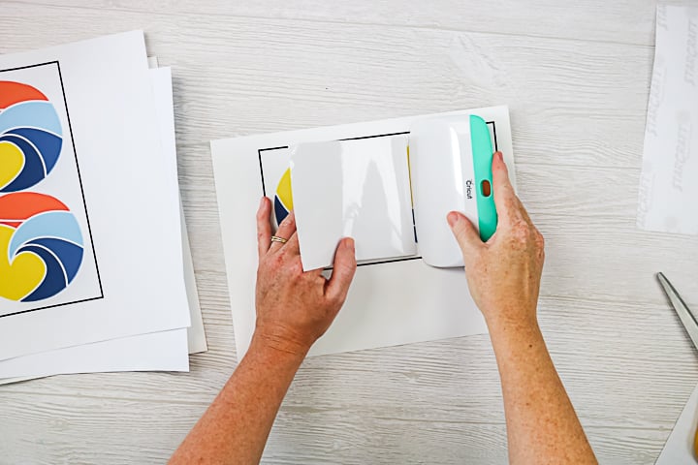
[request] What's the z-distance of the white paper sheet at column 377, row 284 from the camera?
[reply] 0.774 m.
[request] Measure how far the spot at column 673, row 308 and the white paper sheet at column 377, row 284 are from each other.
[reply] 0.285 m.
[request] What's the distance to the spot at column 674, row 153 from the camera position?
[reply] 0.787 m.
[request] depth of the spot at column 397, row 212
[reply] 0.750 m.
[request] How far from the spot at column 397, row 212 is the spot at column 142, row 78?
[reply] 0.265 m.
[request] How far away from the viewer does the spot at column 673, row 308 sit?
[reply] 0.791 m.
